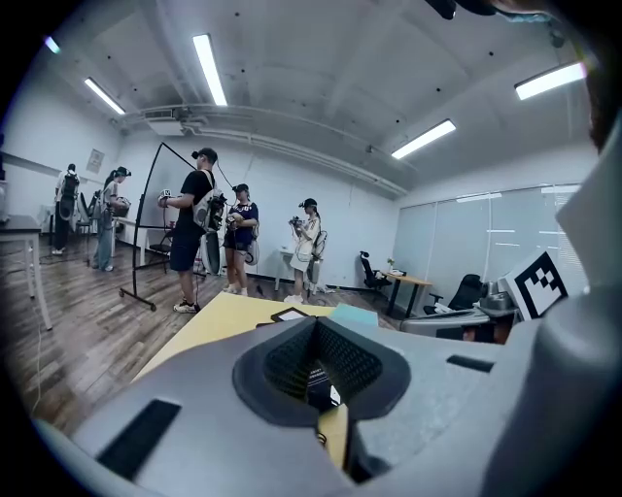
closest between the telephone @ (318, 381) and the spot at (274, 222): telephone @ (318, 381)
lens-to-spot at (333, 294) distance (feet): 10
estimated depth of the spot at (338, 169) (feet): 10
depth of the spot at (352, 260) (feet): 11
the spot at (209, 307) vs the spot at (404, 279) nearer: spot at (209, 307)
measured depth of the spot at (308, 245) (feet): 7
3D distance between the telephone @ (318, 381) and the spot at (274, 222) (feet): 10
the spot at (338, 169) / the spot at (404, 279) distance (feet): 8
